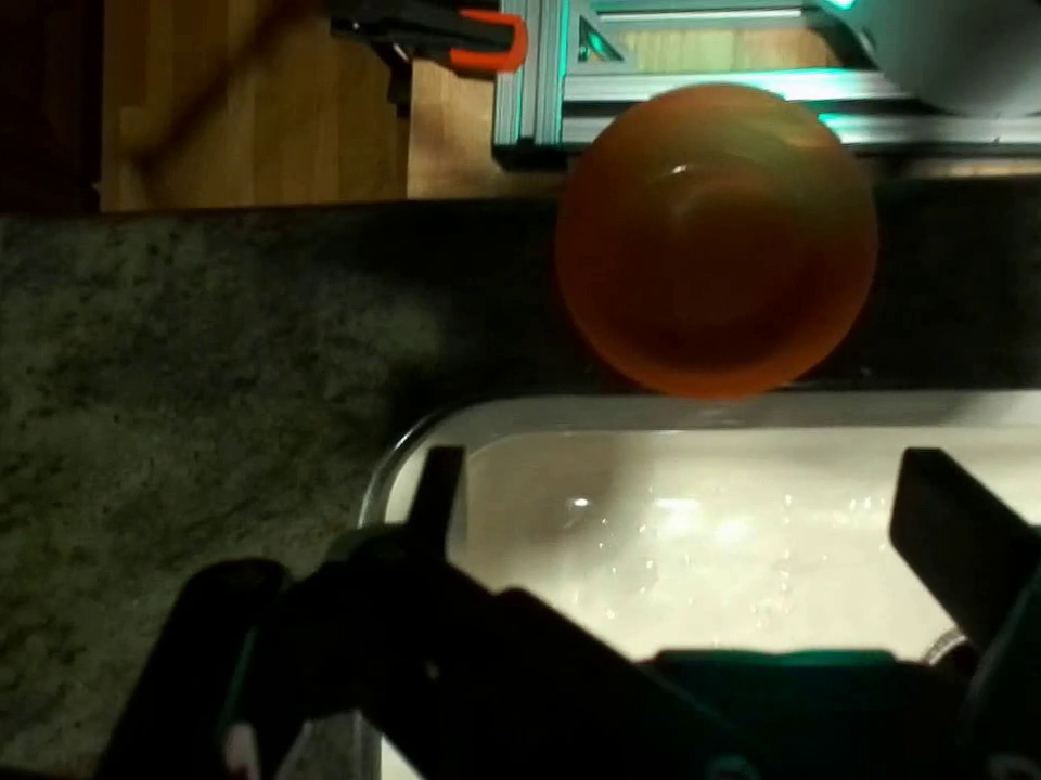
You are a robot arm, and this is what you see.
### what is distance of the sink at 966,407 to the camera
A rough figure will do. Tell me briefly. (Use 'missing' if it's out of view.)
Approximately 340 millimeters.

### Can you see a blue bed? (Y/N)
N

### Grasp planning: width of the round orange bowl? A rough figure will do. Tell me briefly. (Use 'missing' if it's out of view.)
About 119 millimeters across.

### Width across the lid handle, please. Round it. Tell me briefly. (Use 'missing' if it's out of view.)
missing

